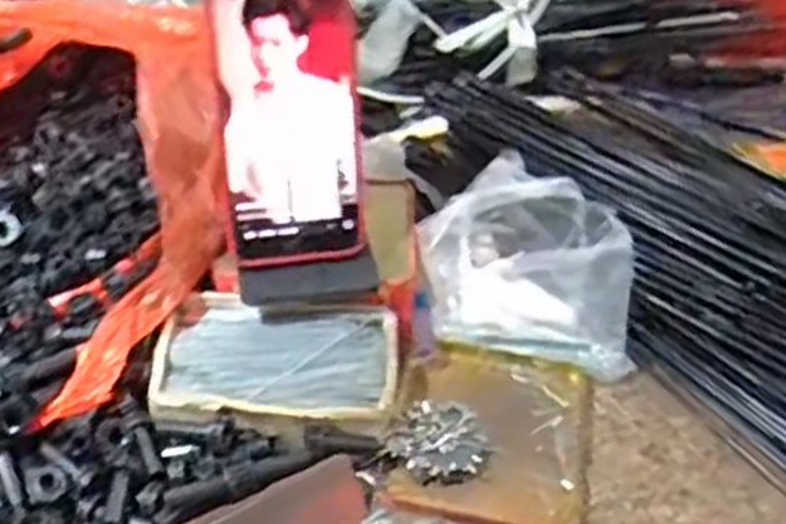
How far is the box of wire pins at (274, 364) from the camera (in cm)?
54.4
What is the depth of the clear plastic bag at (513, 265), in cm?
59.0
